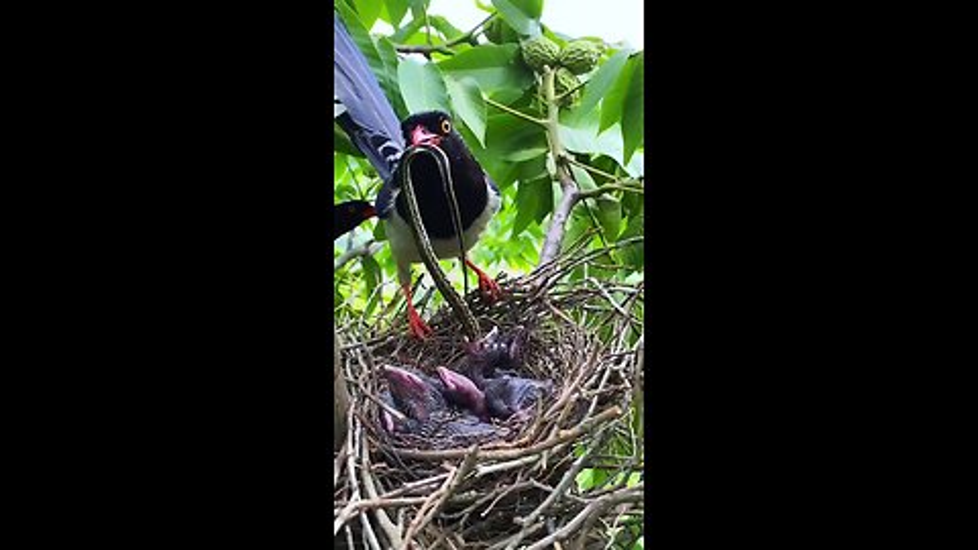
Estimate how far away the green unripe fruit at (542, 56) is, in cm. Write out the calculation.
Edge pixels: (519, 53), (559, 53)
Physical size ≈ 3.0 cm
Apparent size = 559 - 519 = 40 px
Focal length ≈ 1050 px
Distance = focal length * physical size / apparent size = 1050 * 3.0 / 40 = 78.8 cm
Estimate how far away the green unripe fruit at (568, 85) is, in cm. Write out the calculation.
Edge pixels: (565, 69), (566, 107)
Physical size ≈ 3.0 cm
Apparent size = sqrt((566 - 565)^2 + (107 - 69)^2) = 38 px
Distance = focal length * physical size / apparent size = 1050 * 3.0 / 38 = 82.9 cm
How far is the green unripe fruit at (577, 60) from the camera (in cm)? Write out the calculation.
Edge pixels: (558, 56), (601, 56)
Physical size ≈ 3.2 cm
Apparent size = 601 - 558 = 43 px
Distance = focal length * physical size / apparent size = 1050 * 3.2 / 43 = 78.1 cm
